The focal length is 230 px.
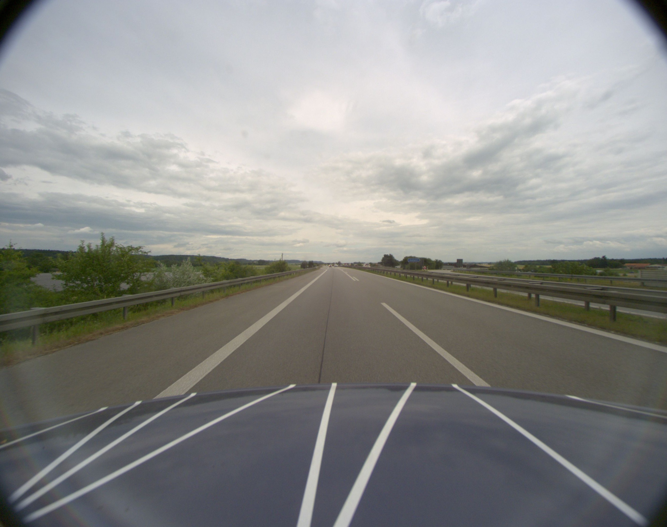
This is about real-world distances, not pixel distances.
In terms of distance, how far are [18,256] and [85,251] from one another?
1956 mm

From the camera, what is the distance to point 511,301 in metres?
9.72

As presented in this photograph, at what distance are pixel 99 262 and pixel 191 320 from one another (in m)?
6.42

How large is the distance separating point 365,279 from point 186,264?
50.7 ft

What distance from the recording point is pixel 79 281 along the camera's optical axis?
9.70 m

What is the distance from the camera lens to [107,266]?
10239 mm

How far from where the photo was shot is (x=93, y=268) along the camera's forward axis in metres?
9.88

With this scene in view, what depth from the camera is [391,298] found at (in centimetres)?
1107

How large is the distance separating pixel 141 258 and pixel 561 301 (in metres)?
16.8

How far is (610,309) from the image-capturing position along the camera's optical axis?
5.22 m

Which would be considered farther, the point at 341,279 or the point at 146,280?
the point at 341,279

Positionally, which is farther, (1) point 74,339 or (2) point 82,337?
(2) point 82,337

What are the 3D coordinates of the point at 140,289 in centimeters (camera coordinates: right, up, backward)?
(-967, -114, -1163)

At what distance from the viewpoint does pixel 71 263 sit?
9280 mm

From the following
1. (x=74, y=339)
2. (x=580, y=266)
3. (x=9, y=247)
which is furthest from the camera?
(x=580, y=266)

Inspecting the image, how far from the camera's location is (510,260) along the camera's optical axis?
7150 centimetres

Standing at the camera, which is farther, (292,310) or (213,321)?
(292,310)

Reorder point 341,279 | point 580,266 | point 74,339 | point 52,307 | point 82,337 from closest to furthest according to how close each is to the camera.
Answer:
point 74,339 < point 82,337 < point 52,307 < point 341,279 < point 580,266

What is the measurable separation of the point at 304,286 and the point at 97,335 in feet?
40.8

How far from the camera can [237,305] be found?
9.67 m

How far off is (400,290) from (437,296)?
9.68 ft

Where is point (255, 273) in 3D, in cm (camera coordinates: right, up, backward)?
(-748, -69, -2200)

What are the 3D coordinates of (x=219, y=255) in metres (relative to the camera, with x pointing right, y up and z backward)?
(-11.58, 1.01, -23.44)
